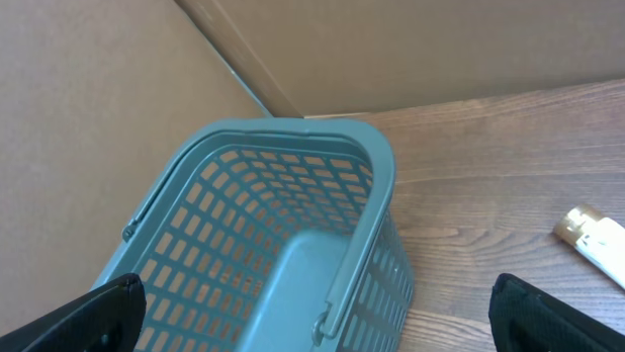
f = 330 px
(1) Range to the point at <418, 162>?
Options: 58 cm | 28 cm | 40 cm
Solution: 58 cm
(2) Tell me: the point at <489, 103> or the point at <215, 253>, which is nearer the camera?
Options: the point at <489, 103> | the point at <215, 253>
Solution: the point at <215, 253>
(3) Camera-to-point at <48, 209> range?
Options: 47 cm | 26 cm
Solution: 47 cm
